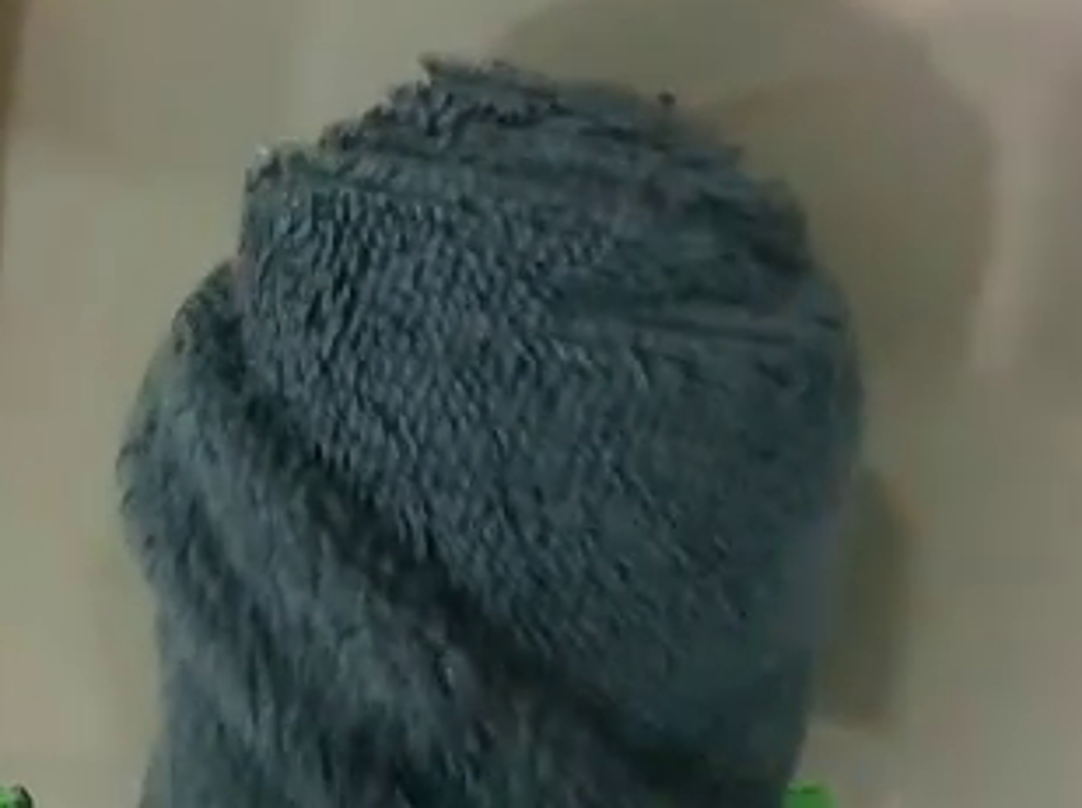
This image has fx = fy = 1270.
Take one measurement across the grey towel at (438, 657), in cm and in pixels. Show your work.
Physical span ≈ 6.2 cm
Edge pixels: (159, 657), (817, 657)
Apparent span = 817 − 159 = 658 px
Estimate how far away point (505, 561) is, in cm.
10.4
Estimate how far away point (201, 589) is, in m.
0.111
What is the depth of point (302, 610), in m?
0.106
